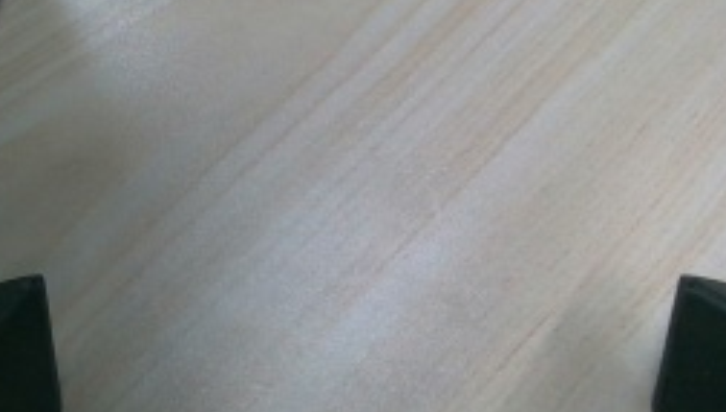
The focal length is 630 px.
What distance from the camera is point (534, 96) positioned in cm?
13.3

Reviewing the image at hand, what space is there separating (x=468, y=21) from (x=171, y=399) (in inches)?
3.96

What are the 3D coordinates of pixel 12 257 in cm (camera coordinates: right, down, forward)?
(-6.1, 0.9, 10.2)

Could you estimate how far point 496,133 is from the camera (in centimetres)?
12.7

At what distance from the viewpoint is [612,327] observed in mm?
107

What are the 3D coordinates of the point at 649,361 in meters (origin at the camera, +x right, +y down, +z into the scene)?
(0.046, 0.025, 0.105)

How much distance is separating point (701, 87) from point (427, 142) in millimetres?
60

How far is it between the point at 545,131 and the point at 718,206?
0.110ft

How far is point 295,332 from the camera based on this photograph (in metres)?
0.100

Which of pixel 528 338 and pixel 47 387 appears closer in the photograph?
pixel 47 387

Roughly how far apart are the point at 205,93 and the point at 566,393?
8.6 cm

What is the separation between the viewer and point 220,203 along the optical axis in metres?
0.112

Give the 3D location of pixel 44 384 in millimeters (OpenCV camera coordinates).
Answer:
(-40, 23, 73)

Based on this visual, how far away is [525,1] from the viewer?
5.83 inches

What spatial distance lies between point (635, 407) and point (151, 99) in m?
0.103

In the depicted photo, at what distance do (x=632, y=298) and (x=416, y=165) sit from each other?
4.4 cm

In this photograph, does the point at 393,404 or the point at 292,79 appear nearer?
the point at 393,404

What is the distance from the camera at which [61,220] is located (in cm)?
10.7

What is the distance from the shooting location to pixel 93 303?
0.099m

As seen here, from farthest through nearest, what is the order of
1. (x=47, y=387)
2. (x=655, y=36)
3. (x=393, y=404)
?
(x=655, y=36) > (x=393, y=404) > (x=47, y=387)

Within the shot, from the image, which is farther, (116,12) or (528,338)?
(116,12)

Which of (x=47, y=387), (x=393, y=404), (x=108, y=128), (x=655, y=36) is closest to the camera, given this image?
(x=47, y=387)

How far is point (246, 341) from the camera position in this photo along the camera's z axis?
0.323ft
